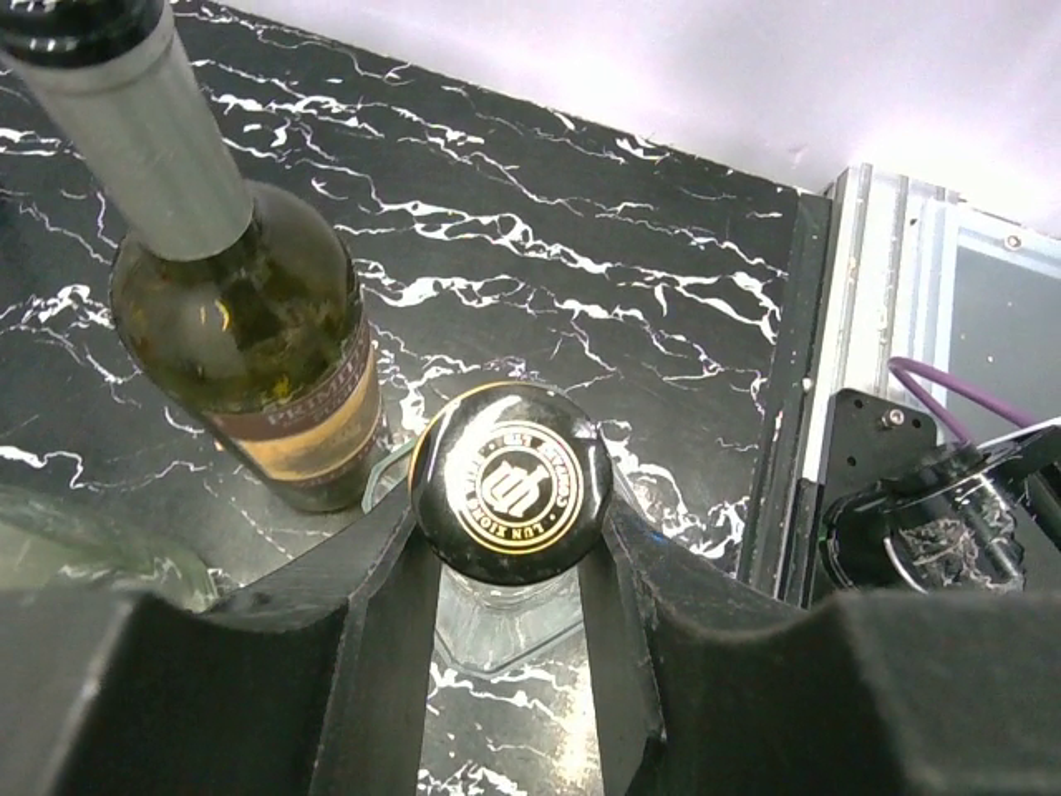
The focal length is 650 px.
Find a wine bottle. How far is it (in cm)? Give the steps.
Pixel: (237, 307)
Endpoints: (111, 300), (268, 185)
Apparent size = sqrt((268 - 111)**2 + (300 - 185)**2) = 195 px
Actual size ~ 5.5 cm
Distance from the camera = focal length * actual size / apparent size = 650 * 5.5 / 195 = 18.3 cm
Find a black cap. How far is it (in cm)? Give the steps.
Pixel: (509, 468)
Endpoints: (476, 391), (546, 577)
Apparent size = sqrt((546 - 476)**2 + (577 - 391)**2) = 199 px
Actual size ~ 3.0 cm
Distance from the camera = focal length * actual size / apparent size = 650 * 3.0 / 199 = 9.8 cm
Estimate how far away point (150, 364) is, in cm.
18.4
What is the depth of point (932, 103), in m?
0.42
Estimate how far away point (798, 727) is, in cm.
4.2
